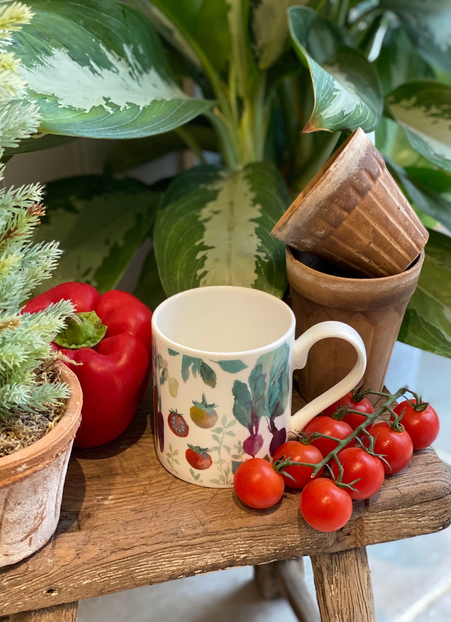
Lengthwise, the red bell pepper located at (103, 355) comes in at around 9.5 cm.
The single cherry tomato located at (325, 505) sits 47.1 cm from the camera.
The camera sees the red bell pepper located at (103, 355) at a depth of 53.0 cm.
